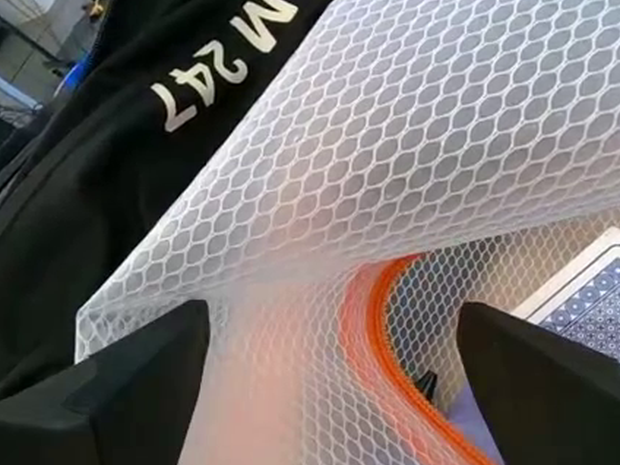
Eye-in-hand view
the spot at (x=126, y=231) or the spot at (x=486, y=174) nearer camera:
spot at (x=486, y=174)
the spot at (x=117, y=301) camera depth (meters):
0.103
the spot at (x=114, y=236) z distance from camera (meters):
0.230
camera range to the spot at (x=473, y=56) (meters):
0.104
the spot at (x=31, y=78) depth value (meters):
3.169
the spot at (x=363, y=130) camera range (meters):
0.103
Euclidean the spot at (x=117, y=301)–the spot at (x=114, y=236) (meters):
0.139
